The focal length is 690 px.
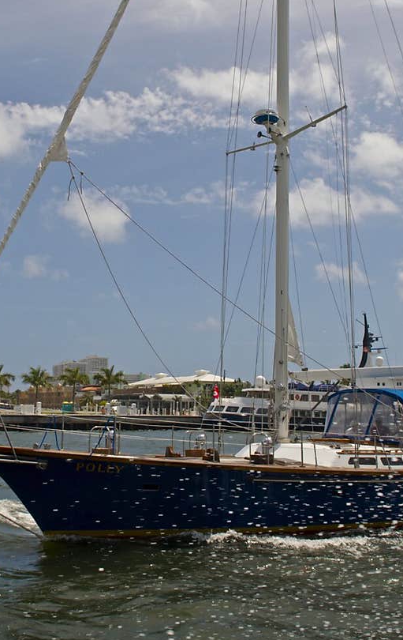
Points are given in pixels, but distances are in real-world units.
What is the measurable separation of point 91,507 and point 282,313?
7.19 metres

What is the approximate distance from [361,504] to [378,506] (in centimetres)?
51

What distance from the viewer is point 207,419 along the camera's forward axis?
15.6m

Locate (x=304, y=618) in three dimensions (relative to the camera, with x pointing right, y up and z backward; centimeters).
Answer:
(144, -423, -1011)

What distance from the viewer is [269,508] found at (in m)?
14.6

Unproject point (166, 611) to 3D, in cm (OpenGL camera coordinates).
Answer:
(-53, -424, -1019)

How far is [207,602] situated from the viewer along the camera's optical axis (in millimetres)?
10634

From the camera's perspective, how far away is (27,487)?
13.4m

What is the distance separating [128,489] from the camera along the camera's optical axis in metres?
13.7

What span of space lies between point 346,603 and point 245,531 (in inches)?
161

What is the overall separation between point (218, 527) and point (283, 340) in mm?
5278

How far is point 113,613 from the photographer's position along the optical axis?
10107mm

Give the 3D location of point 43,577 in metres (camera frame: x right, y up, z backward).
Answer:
(-2.77, -4.50, -12.08)

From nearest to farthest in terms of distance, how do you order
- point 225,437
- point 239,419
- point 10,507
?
point 10,507, point 225,437, point 239,419

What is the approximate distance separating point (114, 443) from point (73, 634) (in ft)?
17.3

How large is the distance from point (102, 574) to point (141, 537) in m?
2.12

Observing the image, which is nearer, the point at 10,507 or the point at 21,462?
the point at 21,462

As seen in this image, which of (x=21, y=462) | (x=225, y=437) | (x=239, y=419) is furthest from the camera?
(x=239, y=419)

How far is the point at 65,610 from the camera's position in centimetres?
1029

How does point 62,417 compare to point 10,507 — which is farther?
point 10,507

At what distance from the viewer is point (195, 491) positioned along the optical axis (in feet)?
46.0

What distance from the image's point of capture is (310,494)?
48.8 feet

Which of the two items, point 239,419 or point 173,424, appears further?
point 239,419
